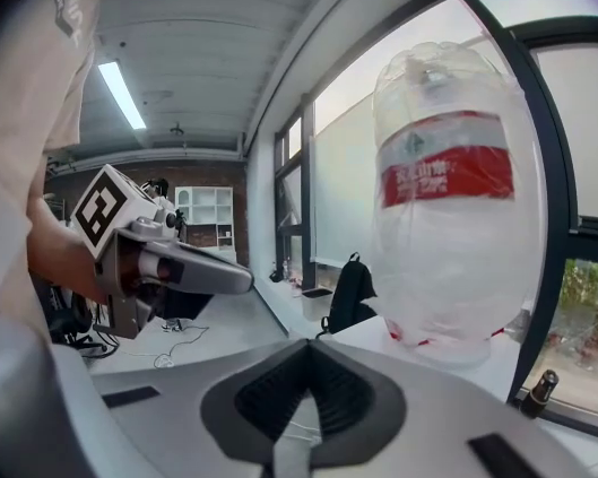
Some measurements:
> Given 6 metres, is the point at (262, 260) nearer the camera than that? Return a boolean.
true
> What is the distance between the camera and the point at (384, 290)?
0.21 metres
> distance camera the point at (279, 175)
2.39 metres
